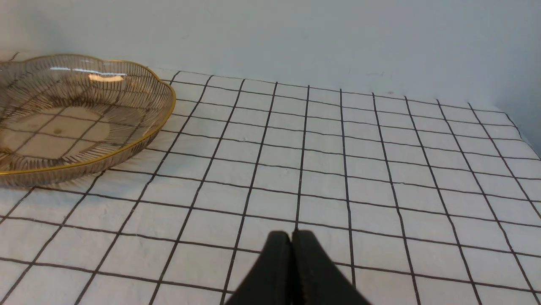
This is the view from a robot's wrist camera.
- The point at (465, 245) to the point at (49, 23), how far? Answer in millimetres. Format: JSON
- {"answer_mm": 616}
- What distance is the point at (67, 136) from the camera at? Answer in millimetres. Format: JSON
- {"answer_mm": 434}
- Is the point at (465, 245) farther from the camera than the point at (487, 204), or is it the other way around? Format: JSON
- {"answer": "point at (487, 204)"}
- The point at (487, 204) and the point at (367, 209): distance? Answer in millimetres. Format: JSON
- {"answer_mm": 141}
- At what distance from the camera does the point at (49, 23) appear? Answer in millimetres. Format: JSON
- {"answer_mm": 563}
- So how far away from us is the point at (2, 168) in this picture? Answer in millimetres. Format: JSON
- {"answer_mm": 373}
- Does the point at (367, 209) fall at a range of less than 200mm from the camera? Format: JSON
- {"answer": false}
